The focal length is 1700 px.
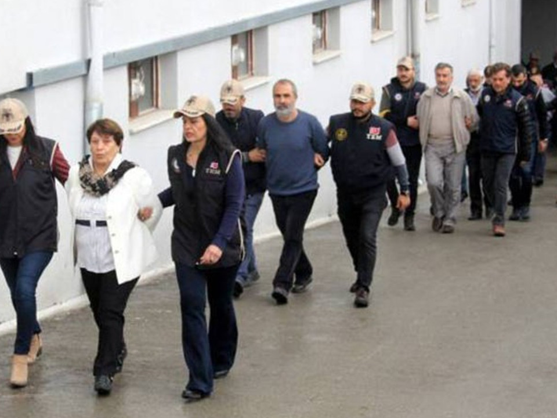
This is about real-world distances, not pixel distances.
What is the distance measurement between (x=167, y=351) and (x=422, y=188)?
1144cm

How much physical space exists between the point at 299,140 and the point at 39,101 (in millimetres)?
1919

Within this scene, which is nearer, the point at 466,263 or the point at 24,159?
the point at 24,159

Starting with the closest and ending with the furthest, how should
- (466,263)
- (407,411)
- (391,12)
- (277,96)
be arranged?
(407,411), (277,96), (466,263), (391,12)

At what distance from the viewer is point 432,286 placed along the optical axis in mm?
13766

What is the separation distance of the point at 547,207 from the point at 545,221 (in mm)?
1416

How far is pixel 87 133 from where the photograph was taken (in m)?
9.97

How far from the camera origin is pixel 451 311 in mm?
12648

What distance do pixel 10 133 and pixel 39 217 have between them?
524mm

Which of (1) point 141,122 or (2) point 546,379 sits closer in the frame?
(2) point 546,379

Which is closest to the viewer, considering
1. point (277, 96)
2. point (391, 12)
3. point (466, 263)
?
point (277, 96)

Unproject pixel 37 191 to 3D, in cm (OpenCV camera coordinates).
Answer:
(-142, -10, 1004)

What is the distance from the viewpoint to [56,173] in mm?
10183

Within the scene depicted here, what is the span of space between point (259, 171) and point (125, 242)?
3326mm

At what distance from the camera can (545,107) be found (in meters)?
18.2

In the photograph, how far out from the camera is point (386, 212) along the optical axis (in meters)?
18.8

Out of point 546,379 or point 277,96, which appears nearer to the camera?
point 546,379

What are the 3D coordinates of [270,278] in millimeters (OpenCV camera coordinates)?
(-64, 573, 13947)

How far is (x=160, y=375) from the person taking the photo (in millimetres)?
10425

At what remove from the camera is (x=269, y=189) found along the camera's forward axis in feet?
41.6

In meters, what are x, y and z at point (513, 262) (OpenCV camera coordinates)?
(2.10, 0.47, 15.19)

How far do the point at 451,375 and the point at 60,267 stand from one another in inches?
137

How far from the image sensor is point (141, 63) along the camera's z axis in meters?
14.6
